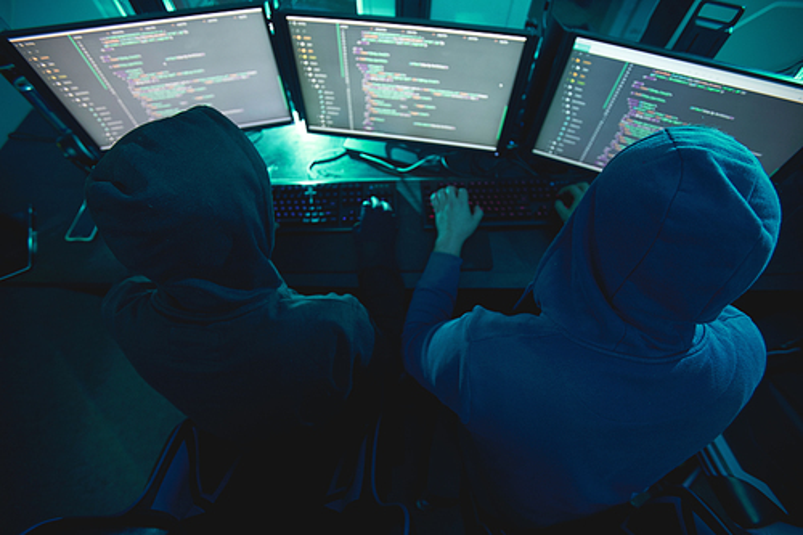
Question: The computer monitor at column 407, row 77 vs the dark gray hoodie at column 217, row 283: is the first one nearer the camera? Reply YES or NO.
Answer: NO

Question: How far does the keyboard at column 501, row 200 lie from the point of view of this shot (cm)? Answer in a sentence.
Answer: The keyboard at column 501, row 200 has a depth from the camera of 97.3 centimetres.

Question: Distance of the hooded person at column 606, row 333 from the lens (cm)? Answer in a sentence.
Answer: Along the camera's viewing axis, the hooded person at column 606, row 333 is 53.0 centimetres out.

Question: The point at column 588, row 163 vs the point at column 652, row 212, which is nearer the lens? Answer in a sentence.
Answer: Of the point at column 588, row 163 and the point at column 652, row 212, nearest the camera position is the point at column 652, row 212.

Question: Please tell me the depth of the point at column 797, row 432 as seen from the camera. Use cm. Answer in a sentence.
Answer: The distance from the camera to the point at column 797, row 432 is 83.8 centimetres.

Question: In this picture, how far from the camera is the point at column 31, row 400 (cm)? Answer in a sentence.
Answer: The point at column 31, row 400 is at a depth of 131.9 centimetres.

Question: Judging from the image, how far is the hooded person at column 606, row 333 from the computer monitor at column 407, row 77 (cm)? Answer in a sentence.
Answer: The computer monitor at column 407, row 77 lies at a distance from the hooded person at column 606, row 333 of about 65.8 centimetres.

